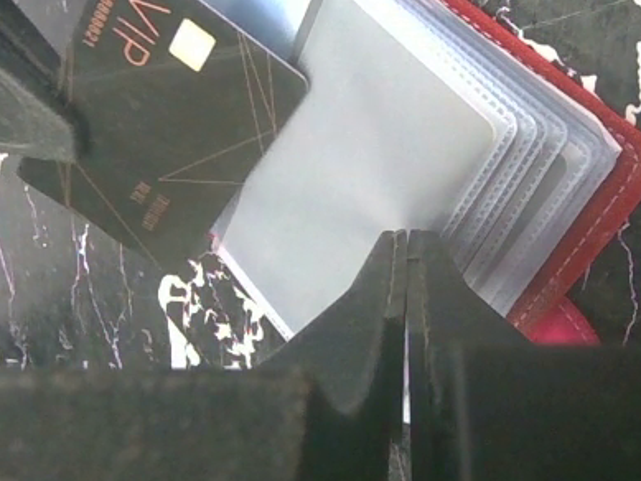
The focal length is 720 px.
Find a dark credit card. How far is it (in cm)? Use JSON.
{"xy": [183, 96], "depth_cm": 17.4}
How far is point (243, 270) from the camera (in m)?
0.192
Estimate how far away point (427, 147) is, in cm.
14.5
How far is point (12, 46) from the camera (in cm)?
17.7
